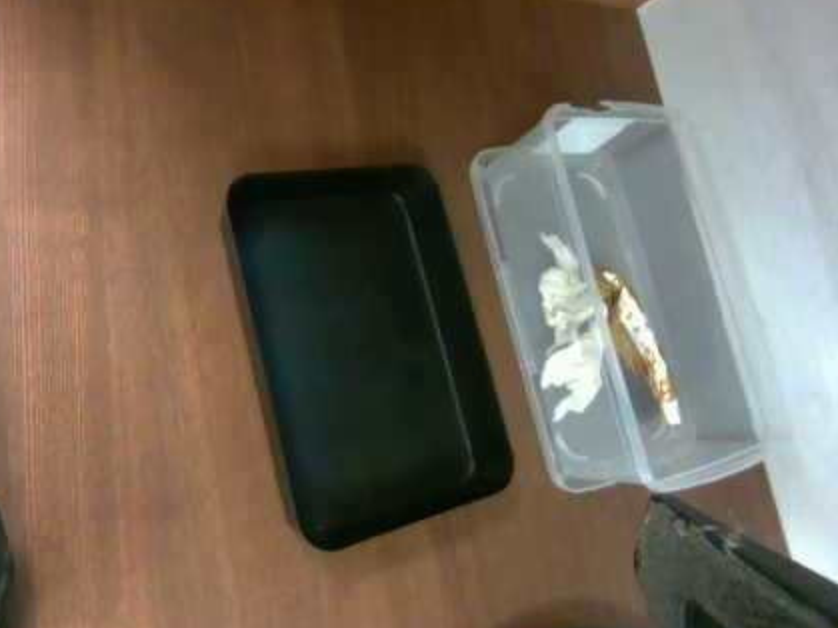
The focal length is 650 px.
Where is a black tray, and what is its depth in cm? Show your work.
Pixel: (371, 365)
Opposite edges: (315, 172), (411, 521)
Size in pixels = √((411 - 315)² + (521 - 172)²) = 362 px
Real size ≈ 28.0 cm
Distance from the camera = focal length × real size / size in pixels = 650 × 28.0 / 362 = 50.3 cm
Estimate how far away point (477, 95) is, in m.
0.638
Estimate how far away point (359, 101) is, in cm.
57.5
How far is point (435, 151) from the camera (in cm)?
59.7
